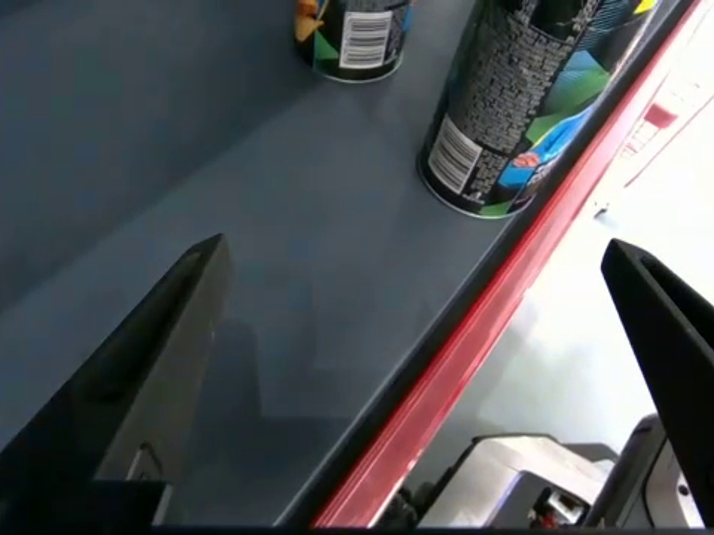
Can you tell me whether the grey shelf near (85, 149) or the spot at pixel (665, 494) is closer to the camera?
grey shelf near (85, 149)

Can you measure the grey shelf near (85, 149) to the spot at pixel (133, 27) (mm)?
96

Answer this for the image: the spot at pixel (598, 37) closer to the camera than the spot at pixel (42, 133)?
Yes.

